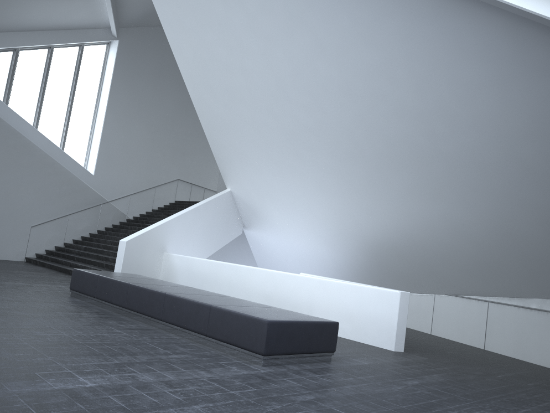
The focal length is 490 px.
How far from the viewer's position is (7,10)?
1538 centimetres

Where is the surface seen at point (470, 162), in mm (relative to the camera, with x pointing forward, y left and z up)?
(9093, -3617, 814)

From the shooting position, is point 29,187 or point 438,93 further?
point 29,187

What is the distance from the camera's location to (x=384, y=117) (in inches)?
390

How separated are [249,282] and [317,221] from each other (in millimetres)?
4009

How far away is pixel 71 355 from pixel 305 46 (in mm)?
7527

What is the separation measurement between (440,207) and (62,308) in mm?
7693

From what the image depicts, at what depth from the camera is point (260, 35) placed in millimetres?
11039

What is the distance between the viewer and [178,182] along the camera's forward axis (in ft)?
81.3

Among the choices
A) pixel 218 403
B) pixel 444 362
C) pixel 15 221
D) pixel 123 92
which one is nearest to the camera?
pixel 218 403

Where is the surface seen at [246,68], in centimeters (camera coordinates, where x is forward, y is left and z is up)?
(1231, 72, 347)

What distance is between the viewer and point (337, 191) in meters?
13.1

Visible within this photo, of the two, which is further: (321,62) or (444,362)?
(321,62)

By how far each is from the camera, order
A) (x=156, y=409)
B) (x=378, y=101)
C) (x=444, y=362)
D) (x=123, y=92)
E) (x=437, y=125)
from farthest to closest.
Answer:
(x=123, y=92) > (x=378, y=101) > (x=437, y=125) > (x=444, y=362) > (x=156, y=409)

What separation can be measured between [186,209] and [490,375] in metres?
10.6

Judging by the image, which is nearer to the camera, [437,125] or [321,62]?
[437,125]

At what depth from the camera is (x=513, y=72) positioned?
24.0 feet

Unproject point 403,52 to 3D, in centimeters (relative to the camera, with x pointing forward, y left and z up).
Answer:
(851, -223, 266)

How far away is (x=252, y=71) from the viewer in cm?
1221

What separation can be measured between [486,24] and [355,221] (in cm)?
712

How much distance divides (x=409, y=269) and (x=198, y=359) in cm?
849

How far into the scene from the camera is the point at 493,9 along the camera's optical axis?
690 centimetres

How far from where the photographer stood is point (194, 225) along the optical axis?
53.4ft
